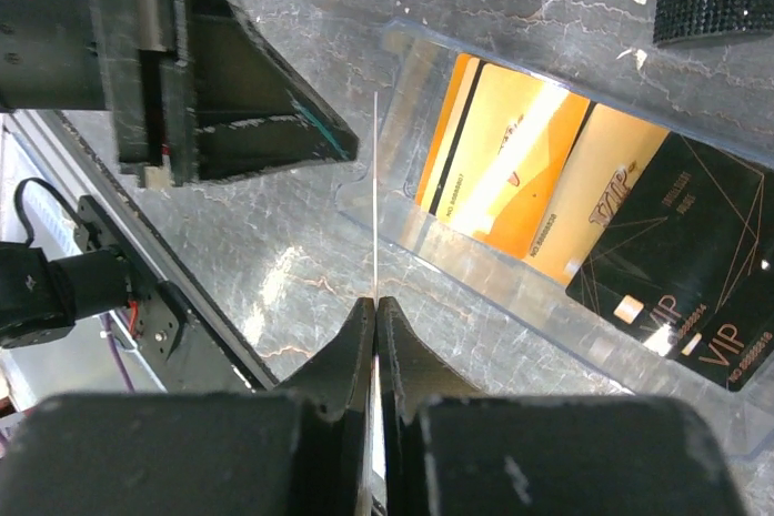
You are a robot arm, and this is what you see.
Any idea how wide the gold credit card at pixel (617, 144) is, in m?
The gold credit card at pixel (617, 144) measures 0.029m across.
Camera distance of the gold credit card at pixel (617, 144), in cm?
The distance from the camera to the gold credit card at pixel (617, 144) is 21.3cm.
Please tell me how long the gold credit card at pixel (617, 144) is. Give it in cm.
The estimated length of the gold credit card at pixel (617, 144) is 8.4cm.
